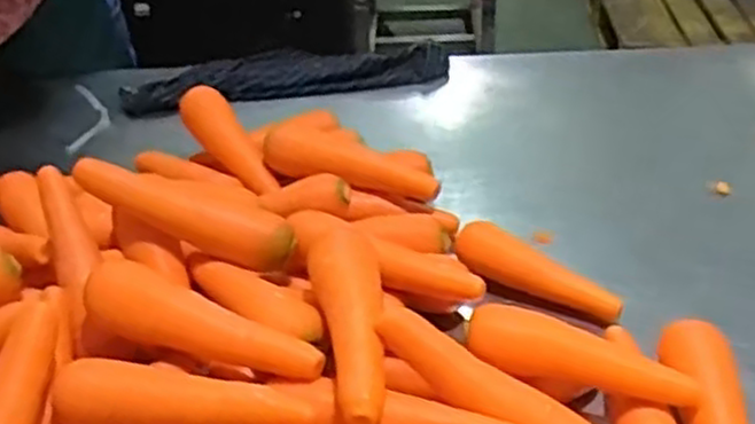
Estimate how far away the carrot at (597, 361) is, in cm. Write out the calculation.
Endpoints: (467, 328), (698, 386)
Physical size ≈ 18.2 cm
Apparent size = √((698 − 467)² + (386 − 328)²) = 238 px
Focal length ≈ 860 px
Depth = focal length × physical size ÷ apparent size = 860 × 18.2 ÷ 238 = 65.8 cm
